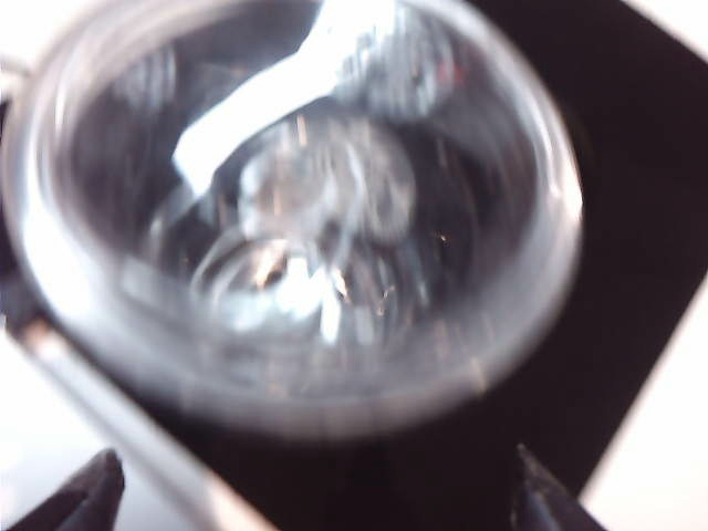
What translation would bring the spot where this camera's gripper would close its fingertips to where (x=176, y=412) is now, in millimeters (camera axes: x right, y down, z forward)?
(-57, 13, 83)

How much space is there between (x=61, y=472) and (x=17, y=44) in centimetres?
18.4

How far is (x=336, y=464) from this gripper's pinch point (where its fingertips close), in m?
0.095

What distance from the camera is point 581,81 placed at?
28.2 centimetres

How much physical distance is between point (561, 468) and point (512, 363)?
0.145 ft

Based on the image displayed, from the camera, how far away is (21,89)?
0.208 m

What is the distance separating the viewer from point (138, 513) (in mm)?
151

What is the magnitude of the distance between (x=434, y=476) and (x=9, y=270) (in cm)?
17.2

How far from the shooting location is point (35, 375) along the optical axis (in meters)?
0.156

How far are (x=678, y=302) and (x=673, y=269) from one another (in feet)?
0.056

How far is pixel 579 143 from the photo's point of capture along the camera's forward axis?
10.41 inches

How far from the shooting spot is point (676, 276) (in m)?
0.249

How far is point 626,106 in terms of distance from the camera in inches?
11.14

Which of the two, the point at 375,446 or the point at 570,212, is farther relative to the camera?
the point at 570,212

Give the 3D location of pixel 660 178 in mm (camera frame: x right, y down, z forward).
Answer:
(159, -47, 269)

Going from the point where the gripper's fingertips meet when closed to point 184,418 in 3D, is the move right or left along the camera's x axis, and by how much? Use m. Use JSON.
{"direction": "left", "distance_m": 0.054}

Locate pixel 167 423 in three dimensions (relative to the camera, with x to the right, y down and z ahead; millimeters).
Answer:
(-68, 54, 176)

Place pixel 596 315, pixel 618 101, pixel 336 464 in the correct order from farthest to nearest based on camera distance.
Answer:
pixel 618 101, pixel 596 315, pixel 336 464

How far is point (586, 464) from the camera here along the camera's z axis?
0.206m

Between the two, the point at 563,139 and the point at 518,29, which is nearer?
the point at 563,139

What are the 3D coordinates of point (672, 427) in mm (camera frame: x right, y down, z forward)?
(136, 71, 221)

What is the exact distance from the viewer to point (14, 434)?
15.0 cm

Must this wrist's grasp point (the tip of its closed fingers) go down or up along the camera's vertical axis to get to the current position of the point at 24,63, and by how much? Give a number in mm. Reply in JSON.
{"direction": "up", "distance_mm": 125}

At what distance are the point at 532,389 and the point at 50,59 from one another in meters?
0.250

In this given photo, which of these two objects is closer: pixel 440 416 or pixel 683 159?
pixel 440 416

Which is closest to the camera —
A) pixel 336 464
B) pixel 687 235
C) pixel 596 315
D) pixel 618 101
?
pixel 336 464

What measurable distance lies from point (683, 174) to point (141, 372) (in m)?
0.284
